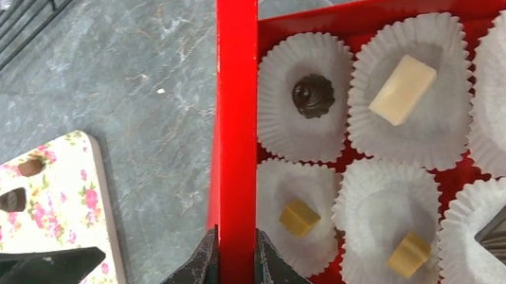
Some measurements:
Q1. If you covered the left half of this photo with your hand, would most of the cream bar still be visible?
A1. yes

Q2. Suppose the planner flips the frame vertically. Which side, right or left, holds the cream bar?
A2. right

